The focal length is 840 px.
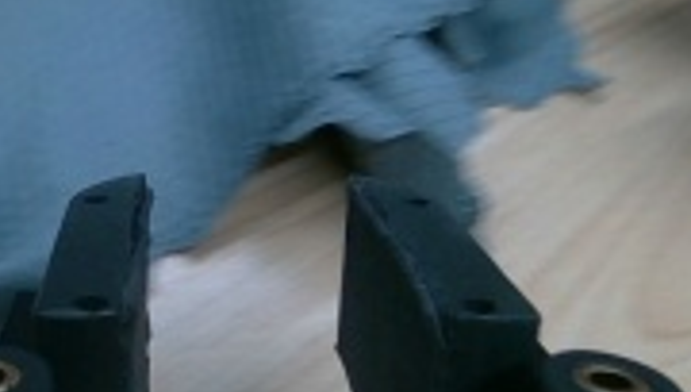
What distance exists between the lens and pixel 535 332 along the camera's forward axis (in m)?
0.077

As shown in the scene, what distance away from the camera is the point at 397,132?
13.2 cm

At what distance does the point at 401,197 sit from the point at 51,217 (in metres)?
0.055

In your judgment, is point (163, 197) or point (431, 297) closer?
point (431, 297)

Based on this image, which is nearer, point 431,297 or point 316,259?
point 431,297

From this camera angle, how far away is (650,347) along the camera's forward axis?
152 mm

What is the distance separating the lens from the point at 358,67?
0.455ft

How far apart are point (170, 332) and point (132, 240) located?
0.050 meters

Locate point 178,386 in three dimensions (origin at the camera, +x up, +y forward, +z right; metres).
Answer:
(-0.029, 0.126, -0.026)

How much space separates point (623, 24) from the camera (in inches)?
7.76

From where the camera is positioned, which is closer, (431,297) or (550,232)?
(431,297)

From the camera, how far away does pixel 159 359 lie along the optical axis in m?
0.127

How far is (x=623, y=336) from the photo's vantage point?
5.99 inches

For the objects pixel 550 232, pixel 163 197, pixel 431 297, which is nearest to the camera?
pixel 431 297

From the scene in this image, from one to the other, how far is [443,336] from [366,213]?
0.022 m

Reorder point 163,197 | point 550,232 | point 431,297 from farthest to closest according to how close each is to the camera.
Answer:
point 550,232 > point 163,197 > point 431,297

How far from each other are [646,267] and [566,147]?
0.088 ft

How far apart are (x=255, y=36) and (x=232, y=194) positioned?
0.028 metres

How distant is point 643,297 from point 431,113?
5.4cm

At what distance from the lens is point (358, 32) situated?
0.142 metres

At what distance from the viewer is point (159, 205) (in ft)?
0.458

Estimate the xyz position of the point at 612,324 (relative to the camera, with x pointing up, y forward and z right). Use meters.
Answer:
(-0.022, 0.153, 0.044)

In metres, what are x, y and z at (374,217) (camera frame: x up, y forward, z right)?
(-0.002, 0.092, 0.003)
